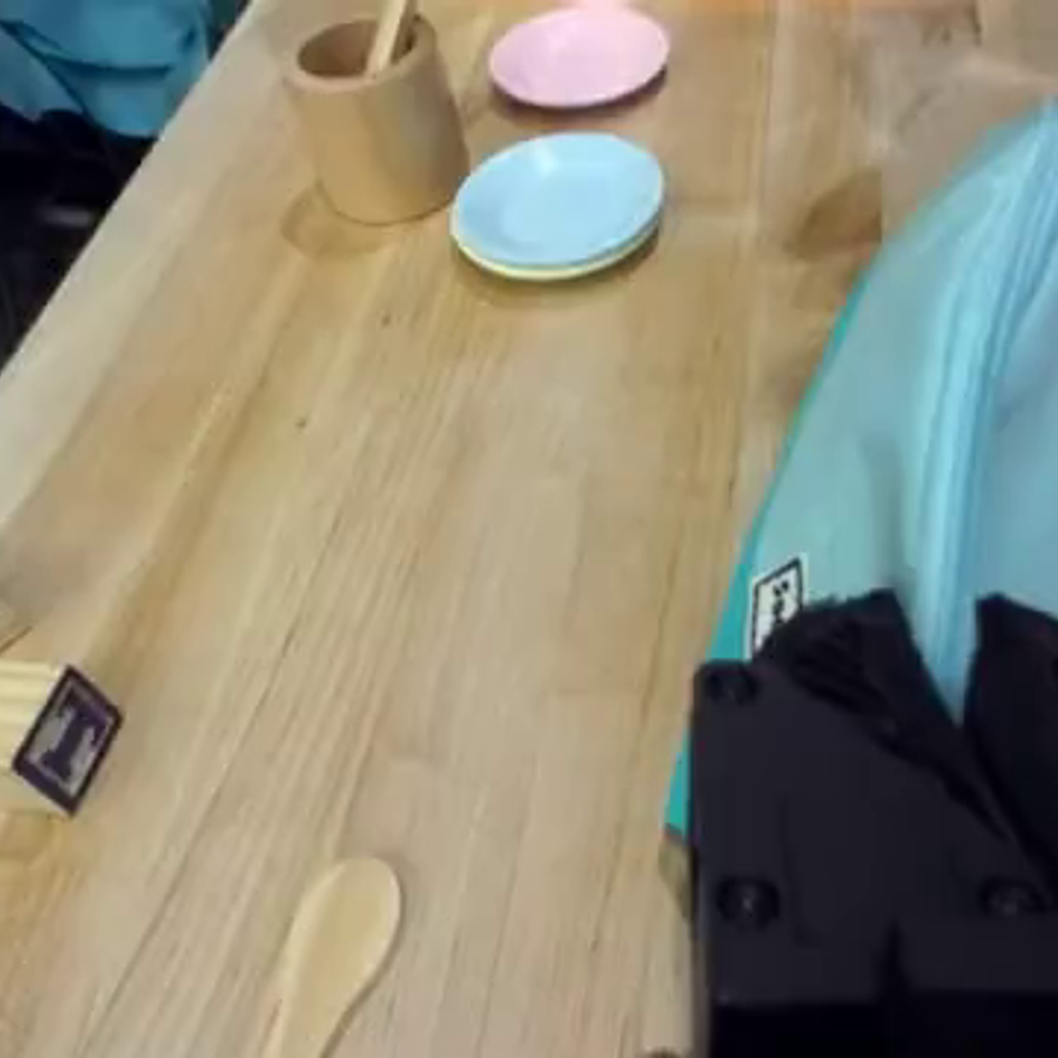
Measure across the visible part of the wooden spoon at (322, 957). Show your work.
Physical size: about 2.3 cm
Edge pixels: (285, 945), (374, 975)
Size in the image = sqrt((374 - 285)^2 + (975 - 945)^2) = 94 px
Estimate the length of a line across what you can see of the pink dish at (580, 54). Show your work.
Physical size: about 7.8 cm
Edge pixels: (489, 57), (665, 57)
Size in the image = 665 - 489 = 176 px
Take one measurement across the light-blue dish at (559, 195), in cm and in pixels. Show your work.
Physical size: about 7.7 cm
Edge pixels: (456, 199), (659, 199)
Size in the image = 659 - 456 = 203 px
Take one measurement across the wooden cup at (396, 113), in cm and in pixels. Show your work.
Physical size: about 5.6 cm
Edge pixels: (306, 140), (449, 98)
Size in the image = sqrt((449 - 306)^2 + (140 - 98)^2) = 149 px
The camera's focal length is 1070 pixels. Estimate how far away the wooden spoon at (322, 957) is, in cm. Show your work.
Distance = focal length * physical size / size in the image = 1070 * 2.3 / 94 = 26.2 cm
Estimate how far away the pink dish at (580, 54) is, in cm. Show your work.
Distance = focal length * physical size / size in the image = 1070 * 7.8 / 176 = 47.4 cm
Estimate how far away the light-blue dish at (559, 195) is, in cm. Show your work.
Distance = focal length * physical size / size in the image = 1070 * 7.7 / 203 = 40.6 cm
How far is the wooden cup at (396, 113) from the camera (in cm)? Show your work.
Distance = focal length * physical size / size in the image = 1070 * 5.6 / 149 = 40.2 cm
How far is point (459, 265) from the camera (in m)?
0.401
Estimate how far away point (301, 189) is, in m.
0.441
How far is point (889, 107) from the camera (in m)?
0.443
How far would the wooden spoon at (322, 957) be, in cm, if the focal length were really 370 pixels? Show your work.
Distance = focal length * physical size / size in the image = 370 * 2.3 / 94 = 9.1 cm
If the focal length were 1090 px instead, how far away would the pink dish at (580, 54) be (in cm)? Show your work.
Distance = focal length * physical size / size in the image = 1090 * 7.8 / 176 = 48.3 cm
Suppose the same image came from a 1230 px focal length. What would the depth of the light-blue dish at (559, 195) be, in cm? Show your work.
Distance = focal length * physical size / size in the image = 1230 * 7.7 / 203 = 46.7 cm
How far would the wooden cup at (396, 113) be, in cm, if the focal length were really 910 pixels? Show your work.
Distance = focal length * physical size / size in the image = 910 * 5.6 / 149 = 34.2 cm
